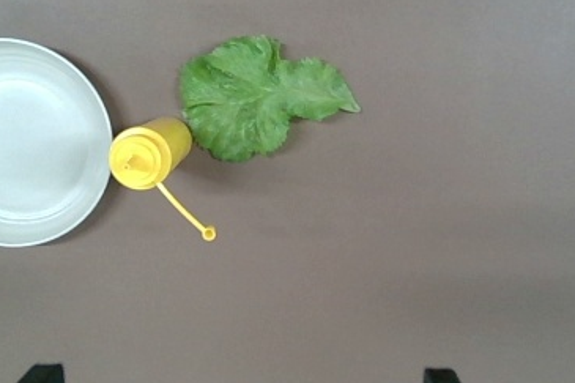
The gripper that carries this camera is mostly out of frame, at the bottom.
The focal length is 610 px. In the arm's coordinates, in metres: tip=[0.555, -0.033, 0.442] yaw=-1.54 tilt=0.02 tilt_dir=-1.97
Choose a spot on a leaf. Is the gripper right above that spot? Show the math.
Leaf: pixel (243, 93)
Going straight down, the gripper lands at: (268, 165)
Offset right in the picture: about -0.023 m
Offset up in the picture: about 0.072 m
Picture right, in the arm's axes = (cos(yaw), sin(yaw)) = (cos(-1.54), sin(-1.54)) = (0.031, -1.000)
Picture up, in the arm's axes = (-sin(yaw), cos(yaw)) = (1.000, 0.031)
Move = offset right * picture right + offset up * picture up = -0.023 * (0.031, -1.000) + 0.072 * (1.000, 0.031) = (0.071, 0.025) m
New position = tip + move = (0.555, -0.033) + (0.071, 0.025) = (0.626, -0.008) m
Length of the move = sqrt(0.071^2 + 0.025^2) = 0.075 m
Lined up (within 0.02 m)? 0.075 >= 0.02, so no
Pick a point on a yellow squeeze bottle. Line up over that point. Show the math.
Yellow squeeze bottle: pixel (145, 153)
Going straight down, the gripper lands at: (268, 165)
Offset right in the picture: about -0.089 m
Offset up in the picture: about 0.031 m
Picture right, in the arm's axes = (cos(yaw), sin(yaw)) = (cos(-1.54), sin(-1.54)) = (0.031, -1.000)
Picture up, in the arm's axes = (-sin(yaw), cos(yaw)) = (1.000, 0.031)
Move = offset right * picture right + offset up * picture up = -0.089 * (0.031, -1.000) + 0.031 * (1.000, 0.031) = (0.028, 0.090) m
New position = tip + move = (0.555, -0.033) + (0.028, 0.090) = (0.583, 0.057) m
Length of the move = sqrt(0.028^2 + 0.090^2) = 0.094 m
Lined up before the move (within 0.02 m)? 0.094 >= 0.02, so no
